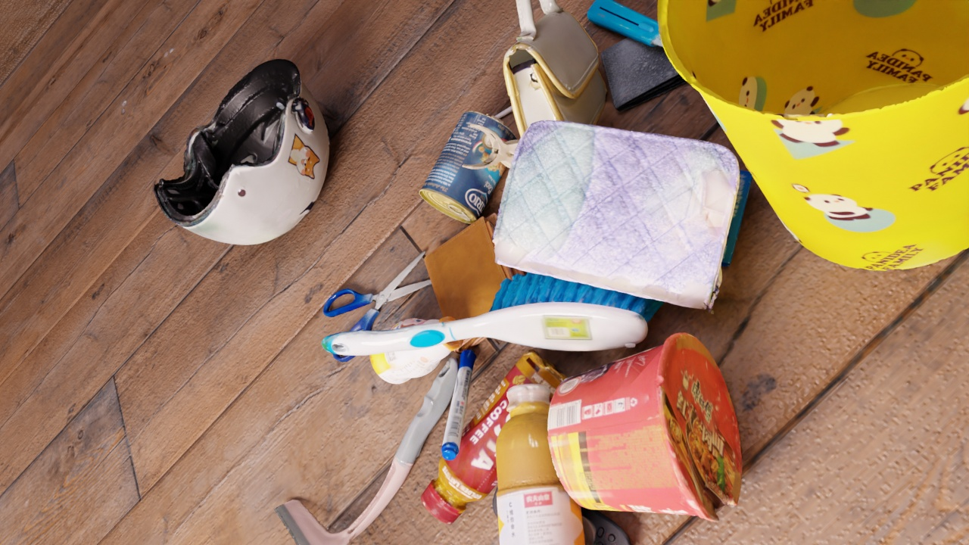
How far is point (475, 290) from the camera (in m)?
0.74
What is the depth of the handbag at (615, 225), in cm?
59.9
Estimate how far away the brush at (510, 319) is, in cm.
65.6
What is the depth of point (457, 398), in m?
0.66
